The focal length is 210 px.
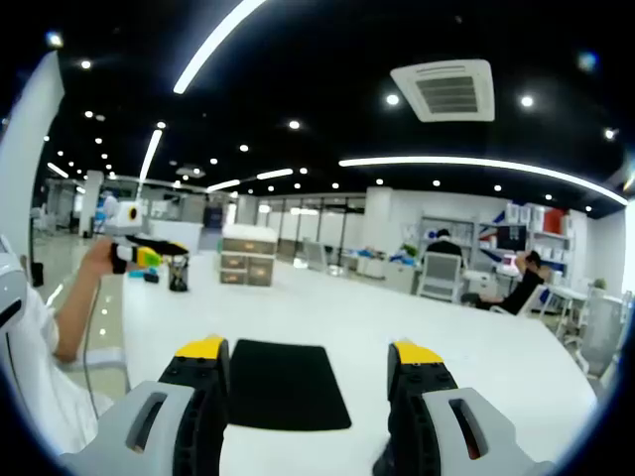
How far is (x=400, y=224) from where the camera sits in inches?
199.29

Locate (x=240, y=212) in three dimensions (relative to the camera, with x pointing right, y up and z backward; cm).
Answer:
(-217.5, 99.3, -603.9)

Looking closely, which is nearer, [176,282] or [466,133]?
[176,282]

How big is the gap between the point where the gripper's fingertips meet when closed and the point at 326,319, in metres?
0.530

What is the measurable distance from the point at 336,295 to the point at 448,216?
4.660m

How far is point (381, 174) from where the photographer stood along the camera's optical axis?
4860 millimetres

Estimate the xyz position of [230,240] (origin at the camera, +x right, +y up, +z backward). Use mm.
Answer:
(-329, 21, -799)

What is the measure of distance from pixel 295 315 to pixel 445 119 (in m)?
2.384

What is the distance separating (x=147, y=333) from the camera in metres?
0.333

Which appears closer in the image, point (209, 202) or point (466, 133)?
point (466, 133)

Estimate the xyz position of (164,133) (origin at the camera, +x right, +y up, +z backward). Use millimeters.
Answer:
(-3160, 2393, -3163)

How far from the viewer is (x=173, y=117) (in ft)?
8.664

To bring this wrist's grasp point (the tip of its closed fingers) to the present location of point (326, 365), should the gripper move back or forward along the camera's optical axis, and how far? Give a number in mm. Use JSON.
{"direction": "forward", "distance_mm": 252}

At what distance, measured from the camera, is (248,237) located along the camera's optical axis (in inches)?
32.64

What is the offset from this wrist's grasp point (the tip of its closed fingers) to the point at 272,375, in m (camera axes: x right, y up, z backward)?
(-0.085, -0.181, -0.197)

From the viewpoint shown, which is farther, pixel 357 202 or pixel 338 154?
pixel 357 202

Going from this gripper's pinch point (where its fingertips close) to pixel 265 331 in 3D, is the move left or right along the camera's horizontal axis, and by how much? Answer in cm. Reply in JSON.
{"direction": "left", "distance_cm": 13.1}

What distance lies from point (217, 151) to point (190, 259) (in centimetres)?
421.3

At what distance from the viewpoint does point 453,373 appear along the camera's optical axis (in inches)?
12.75

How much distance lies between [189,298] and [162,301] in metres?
0.100

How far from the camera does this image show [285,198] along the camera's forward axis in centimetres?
638.9

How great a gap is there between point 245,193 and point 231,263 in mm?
5769

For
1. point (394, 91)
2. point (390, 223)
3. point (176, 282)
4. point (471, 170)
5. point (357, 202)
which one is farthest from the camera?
point (357, 202)

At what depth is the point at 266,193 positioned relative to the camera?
6.068 m

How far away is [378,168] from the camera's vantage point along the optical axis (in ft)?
14.991

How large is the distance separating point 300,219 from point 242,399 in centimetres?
615.9

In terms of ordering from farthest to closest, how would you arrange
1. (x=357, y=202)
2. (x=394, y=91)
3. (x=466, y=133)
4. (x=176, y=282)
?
(x=357, y=202)
(x=466, y=133)
(x=394, y=91)
(x=176, y=282)
